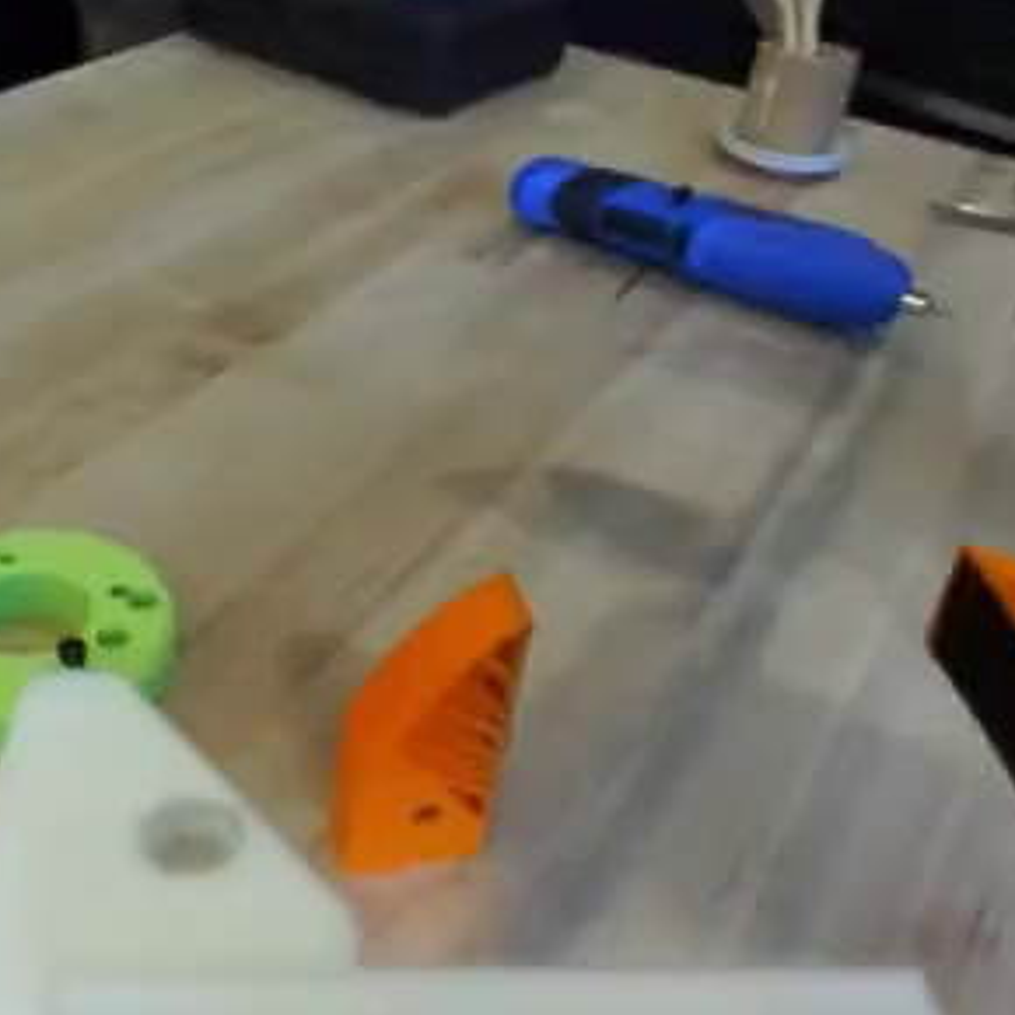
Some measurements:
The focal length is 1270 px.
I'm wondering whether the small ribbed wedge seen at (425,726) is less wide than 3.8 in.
Yes.
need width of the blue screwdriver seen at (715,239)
4.4 cm.
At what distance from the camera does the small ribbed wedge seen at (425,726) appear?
31.6 cm.
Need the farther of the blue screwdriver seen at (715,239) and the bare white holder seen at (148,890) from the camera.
The blue screwdriver.
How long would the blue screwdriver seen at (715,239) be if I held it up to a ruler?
22.0 cm.
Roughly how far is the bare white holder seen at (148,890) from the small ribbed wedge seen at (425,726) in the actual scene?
21.7 cm.
